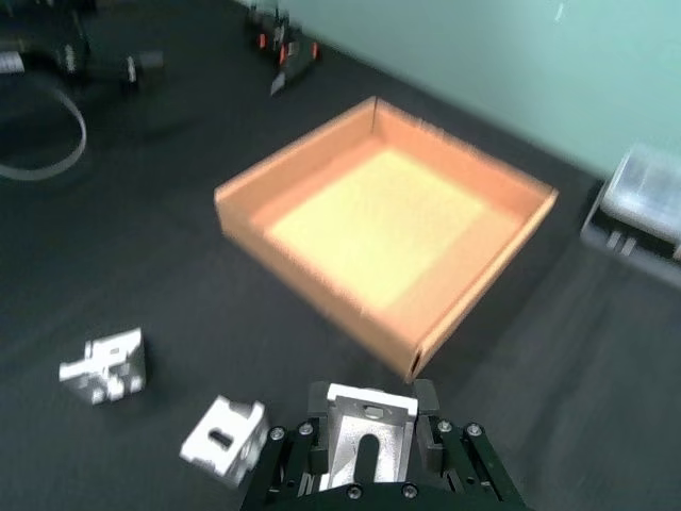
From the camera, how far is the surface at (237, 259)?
33.9 cm
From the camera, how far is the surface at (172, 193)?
38.3 cm
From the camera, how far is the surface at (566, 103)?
68.1 cm
